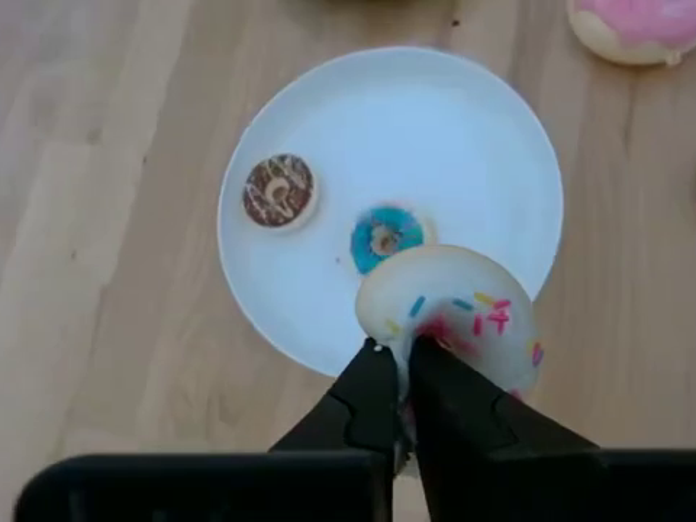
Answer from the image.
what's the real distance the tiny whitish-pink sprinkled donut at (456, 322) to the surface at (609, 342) Close to 19.3 centimetres.
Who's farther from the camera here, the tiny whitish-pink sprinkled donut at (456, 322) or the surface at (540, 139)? The surface at (540, 139), it's more distant.
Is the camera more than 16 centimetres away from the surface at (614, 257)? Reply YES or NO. YES.
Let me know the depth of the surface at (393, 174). Roughly 28.4 centimetres from the viewpoint.
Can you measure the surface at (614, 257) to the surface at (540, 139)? The distance is about 7.7 centimetres.
